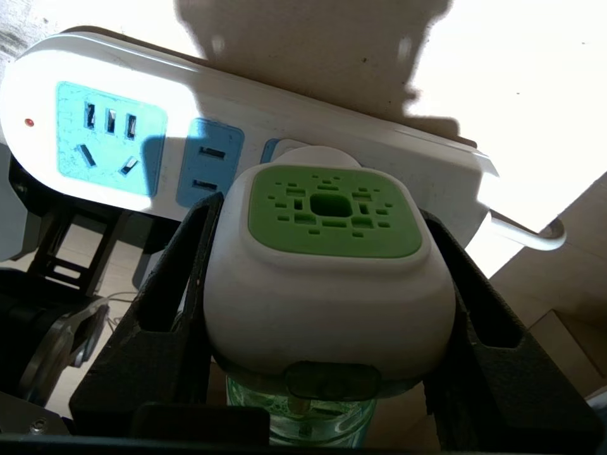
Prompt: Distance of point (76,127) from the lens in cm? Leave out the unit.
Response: 14.5

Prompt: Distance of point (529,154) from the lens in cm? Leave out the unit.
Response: 17.2

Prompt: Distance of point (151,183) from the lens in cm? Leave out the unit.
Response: 15.8

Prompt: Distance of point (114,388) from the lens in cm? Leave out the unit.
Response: 6.6

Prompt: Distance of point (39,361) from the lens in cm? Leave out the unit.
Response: 33.6

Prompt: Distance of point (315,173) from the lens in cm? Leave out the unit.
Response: 10.1

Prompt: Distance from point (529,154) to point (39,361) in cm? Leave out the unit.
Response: 38.7

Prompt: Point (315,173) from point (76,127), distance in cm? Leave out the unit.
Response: 9.9

